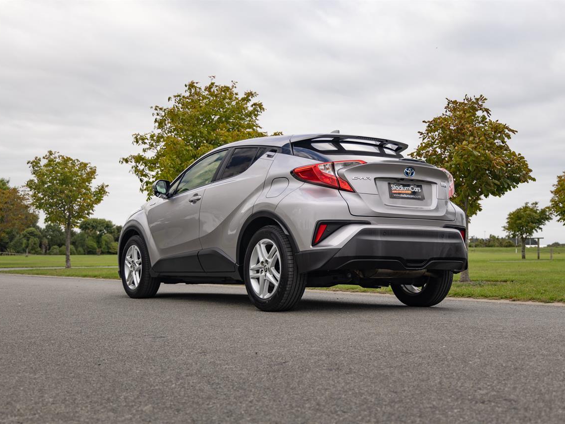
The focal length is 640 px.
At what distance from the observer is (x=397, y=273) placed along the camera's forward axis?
6.30 m

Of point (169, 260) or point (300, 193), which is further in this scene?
point (169, 260)

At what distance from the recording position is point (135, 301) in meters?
8.37

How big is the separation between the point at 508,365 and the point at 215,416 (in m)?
1.78

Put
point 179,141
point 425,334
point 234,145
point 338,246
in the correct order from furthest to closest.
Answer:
1. point 179,141
2. point 234,145
3. point 338,246
4. point 425,334

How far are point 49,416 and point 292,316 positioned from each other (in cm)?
344

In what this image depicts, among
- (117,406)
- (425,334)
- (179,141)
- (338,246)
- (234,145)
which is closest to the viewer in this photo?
(117,406)

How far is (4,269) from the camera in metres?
31.0

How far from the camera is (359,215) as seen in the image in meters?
6.00

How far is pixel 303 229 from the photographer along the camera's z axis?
602cm

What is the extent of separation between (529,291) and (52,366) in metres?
8.26

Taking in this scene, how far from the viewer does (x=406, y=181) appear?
21.0ft

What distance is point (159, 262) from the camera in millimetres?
8416

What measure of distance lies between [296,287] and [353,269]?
1.88 ft

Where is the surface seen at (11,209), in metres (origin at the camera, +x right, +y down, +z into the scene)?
(-17.84, -0.16, 42.67)

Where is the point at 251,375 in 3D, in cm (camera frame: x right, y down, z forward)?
(-17, 88, 348)

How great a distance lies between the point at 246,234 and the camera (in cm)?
684

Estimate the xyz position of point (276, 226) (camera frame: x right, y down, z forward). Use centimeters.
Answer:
(-6, 15, 640)

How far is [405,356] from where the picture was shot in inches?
155

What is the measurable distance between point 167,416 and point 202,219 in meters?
4.88

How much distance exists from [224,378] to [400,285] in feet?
15.0

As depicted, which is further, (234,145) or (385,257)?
(234,145)

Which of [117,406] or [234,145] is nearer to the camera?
[117,406]
